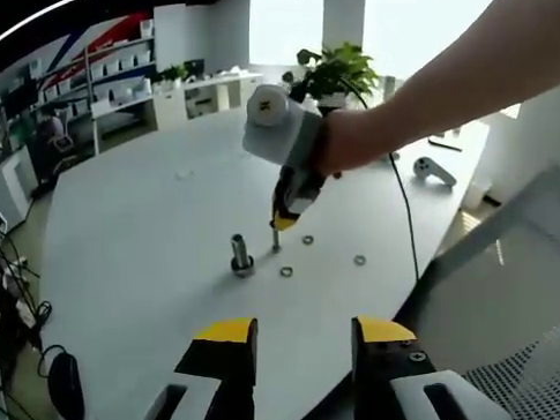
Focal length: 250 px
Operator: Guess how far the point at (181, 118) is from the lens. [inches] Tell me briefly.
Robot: 110.4 inches from the camera.
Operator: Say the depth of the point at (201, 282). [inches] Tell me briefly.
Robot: Roughly 13.7 inches from the viewpoint.
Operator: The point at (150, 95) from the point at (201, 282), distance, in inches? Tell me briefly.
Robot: approx 122.2 inches
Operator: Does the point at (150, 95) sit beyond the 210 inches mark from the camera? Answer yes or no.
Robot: no
